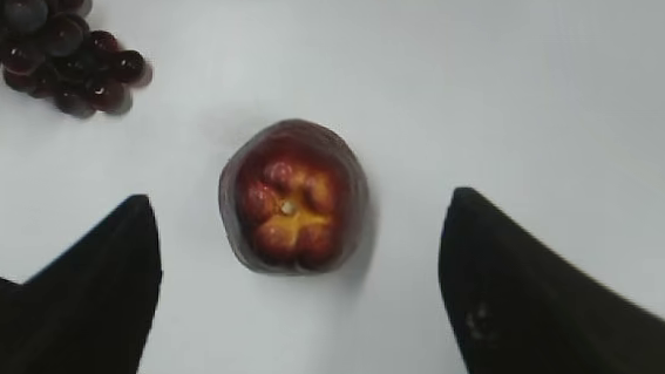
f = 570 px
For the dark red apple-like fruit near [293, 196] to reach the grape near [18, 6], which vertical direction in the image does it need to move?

up

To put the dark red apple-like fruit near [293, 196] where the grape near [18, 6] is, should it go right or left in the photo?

left

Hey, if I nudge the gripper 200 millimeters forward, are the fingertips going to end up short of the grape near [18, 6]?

Nope

